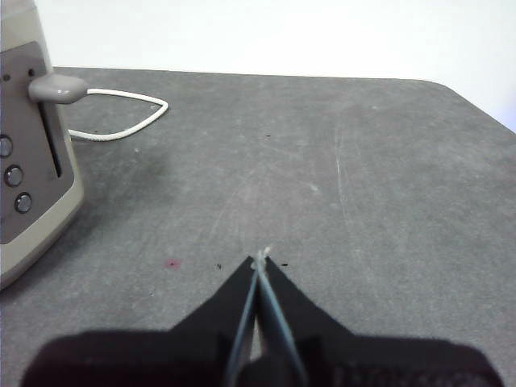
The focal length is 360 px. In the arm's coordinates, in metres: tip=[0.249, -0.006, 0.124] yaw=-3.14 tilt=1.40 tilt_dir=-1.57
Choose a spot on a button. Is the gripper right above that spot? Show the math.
Button: pixel (59, 88)
Going straight down, the gripper lands: below the image
Offset right in the image ≈ -0.133 m
Offset up in the image ≈ 0.132 m
Image right, in the arm's axes = (cos(yaw), sin(yaw)) = (cos(-3.14), sin(-3.14)) = (-1.000, -0.002)
Image up, in the arm's axes = (-sin(yaw), cos(yaw)) = (0.002, -1.000)
Move = offset right · image right + offset up · image up = -0.133 · (-1.000, -0.002) + 0.132 · (0.002, -1.000) = (0.133, -0.132) m
Target = tip + move = (0.249, -0.006) + (0.133, -0.132) = (0.382, -0.138) m
Distance to move = √(0.133² + (-0.132)²) = 0.187 m
Lined up (within 0.02 m)? 0.187 ≥ 0.02, so no
